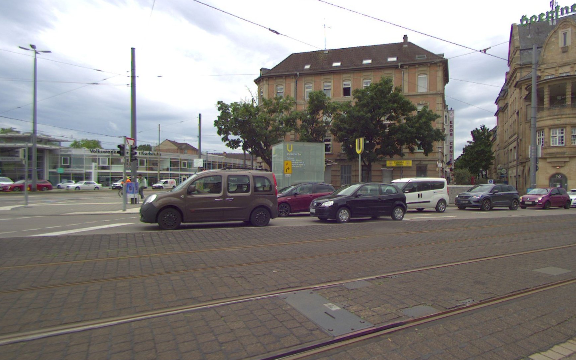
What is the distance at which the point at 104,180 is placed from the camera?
64565 millimetres

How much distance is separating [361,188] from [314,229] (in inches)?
159

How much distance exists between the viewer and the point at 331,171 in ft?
141

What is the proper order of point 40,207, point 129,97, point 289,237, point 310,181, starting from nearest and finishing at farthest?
1. point 289,237
2. point 40,207
3. point 129,97
4. point 310,181

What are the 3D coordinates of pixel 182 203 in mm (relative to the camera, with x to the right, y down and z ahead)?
(-3016, 648, 9464)

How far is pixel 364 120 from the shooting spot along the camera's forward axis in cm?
3148

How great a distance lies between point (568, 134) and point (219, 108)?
37.5 metres

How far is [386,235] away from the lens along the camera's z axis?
8379 mm

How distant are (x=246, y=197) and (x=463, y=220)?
7818 millimetres

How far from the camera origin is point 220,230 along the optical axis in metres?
8.46

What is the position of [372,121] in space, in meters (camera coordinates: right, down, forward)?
(8.51, -5.63, 32.57)

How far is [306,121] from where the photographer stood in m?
37.4

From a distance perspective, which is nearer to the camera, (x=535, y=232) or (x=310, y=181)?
(x=535, y=232)

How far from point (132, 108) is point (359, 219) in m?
15.2

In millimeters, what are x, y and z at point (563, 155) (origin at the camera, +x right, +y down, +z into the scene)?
(28869, -2479, 33434)

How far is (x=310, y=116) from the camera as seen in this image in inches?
1476

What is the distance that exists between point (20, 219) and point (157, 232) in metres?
6.46

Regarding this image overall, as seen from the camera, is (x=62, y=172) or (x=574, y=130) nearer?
(x=574, y=130)

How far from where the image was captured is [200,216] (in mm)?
9725

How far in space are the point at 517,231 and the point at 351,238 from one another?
5.34 meters

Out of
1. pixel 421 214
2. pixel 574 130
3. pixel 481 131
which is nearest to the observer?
pixel 421 214

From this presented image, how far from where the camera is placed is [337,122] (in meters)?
33.6

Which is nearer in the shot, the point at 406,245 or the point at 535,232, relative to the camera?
the point at 406,245
